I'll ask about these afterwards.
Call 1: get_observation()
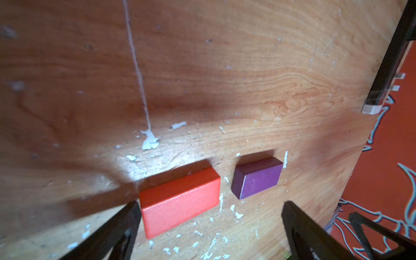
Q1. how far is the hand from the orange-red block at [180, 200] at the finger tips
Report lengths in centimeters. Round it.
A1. 2cm

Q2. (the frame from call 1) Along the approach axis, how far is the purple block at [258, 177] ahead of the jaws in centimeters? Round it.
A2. 5cm

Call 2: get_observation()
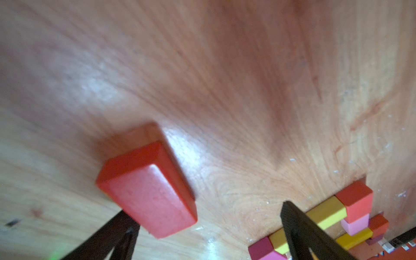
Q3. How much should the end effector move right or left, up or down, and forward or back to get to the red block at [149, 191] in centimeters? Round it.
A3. left: 3cm; up: 3cm; back: 1cm

